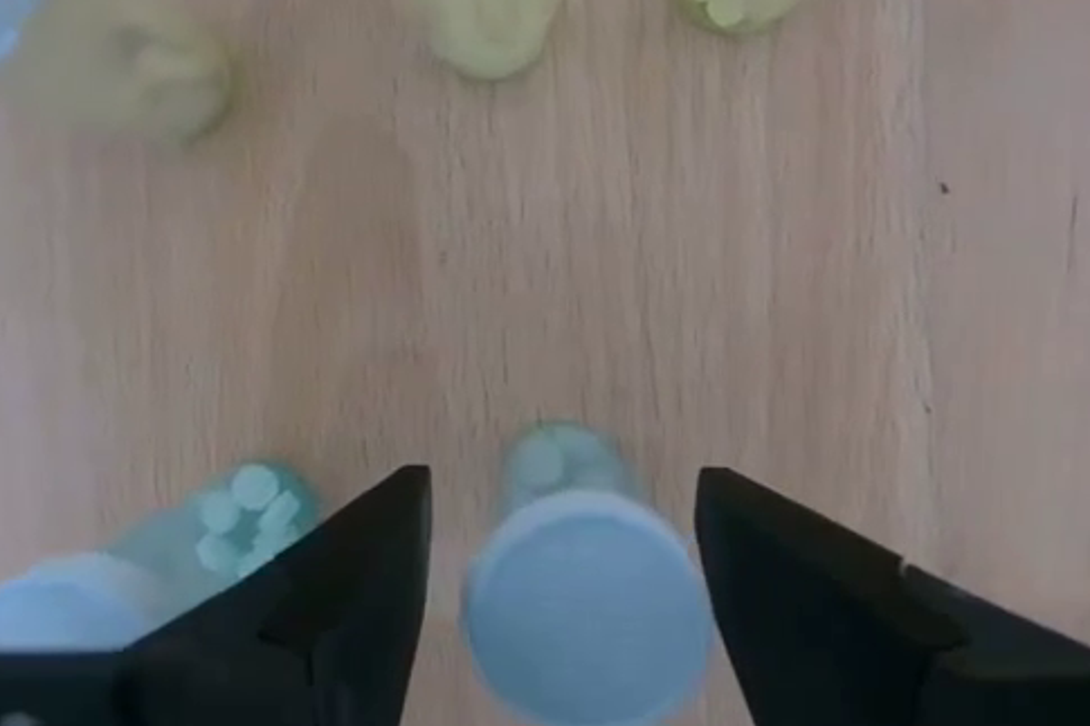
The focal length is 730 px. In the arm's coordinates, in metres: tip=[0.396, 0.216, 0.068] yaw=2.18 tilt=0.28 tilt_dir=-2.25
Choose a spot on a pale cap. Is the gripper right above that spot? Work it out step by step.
Pale cap: pixel (580, 599)
Where the gripper would land: (574, 495)
Gap right in the picture ≈ 0.000 m
Gap up in the picture ≈ -0.003 m
Picture right, in the arm's axes = (cos(yaw), sin(yaw)) = (cos(2.18), sin(2.18)) = (-0.572, 0.820)
Picture up, in the arm's axes = (-sin(yaw), cos(yaw)) = (-0.820, -0.572)
Move = gap right · picture right + gap up · picture up = 0.000 · (-0.572, 0.820) + (-0.003) · (-0.820, -0.572) = (0.002, 0.002) m
New position = tip + move = (0.396, 0.216) + (0.002, 0.002) = (0.398, 0.218) m
Length of the move = √(0.002² + 0.002²) = 0.003 m
Lined up (within 0.02 m)? 0.003 < 0.02, so yes
